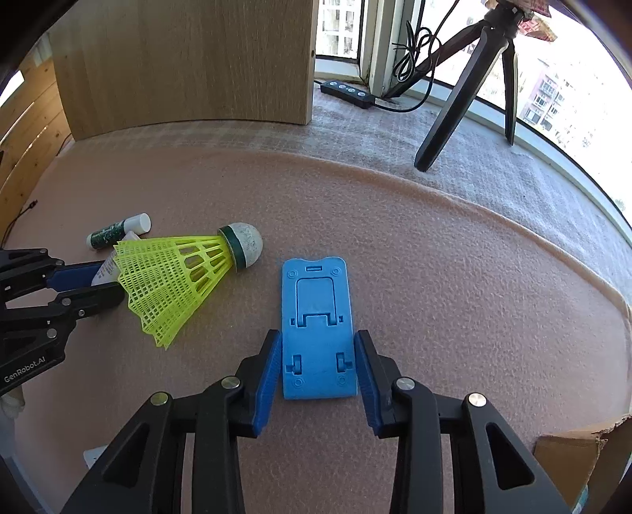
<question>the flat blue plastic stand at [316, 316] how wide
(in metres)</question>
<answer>approximately 0.037 m</answer>
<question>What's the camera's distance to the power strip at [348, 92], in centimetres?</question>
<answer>approximately 21.9 cm</answer>
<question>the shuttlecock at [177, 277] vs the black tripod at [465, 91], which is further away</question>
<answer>the black tripod</answer>
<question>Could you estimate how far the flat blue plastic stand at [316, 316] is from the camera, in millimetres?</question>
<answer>approximately 125 mm</answer>
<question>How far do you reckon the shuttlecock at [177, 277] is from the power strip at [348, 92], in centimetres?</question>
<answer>approximately 25.9 cm</answer>
